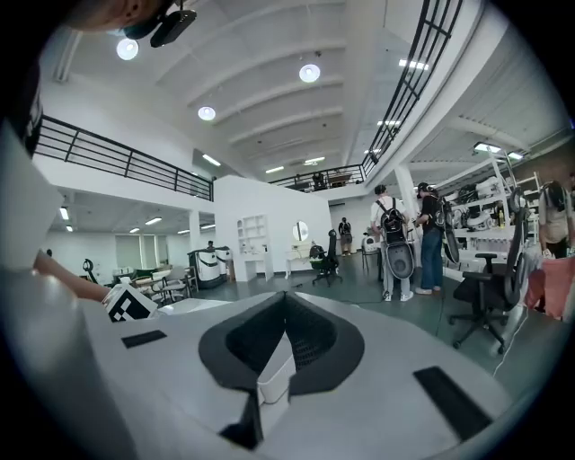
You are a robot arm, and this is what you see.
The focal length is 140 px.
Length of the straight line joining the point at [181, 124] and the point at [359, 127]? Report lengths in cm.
Estimated: 608.2 centimeters.
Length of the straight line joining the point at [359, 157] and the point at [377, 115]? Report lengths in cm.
Estimated: 309.2 centimeters.
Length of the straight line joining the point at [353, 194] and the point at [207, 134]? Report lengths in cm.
Estimated: 595.1 centimeters.
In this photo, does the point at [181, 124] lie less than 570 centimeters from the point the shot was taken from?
Yes.
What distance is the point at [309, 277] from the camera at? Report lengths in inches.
Roughly 125.3 inches.
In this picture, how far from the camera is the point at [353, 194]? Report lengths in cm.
Looks like 454.6 centimeters.
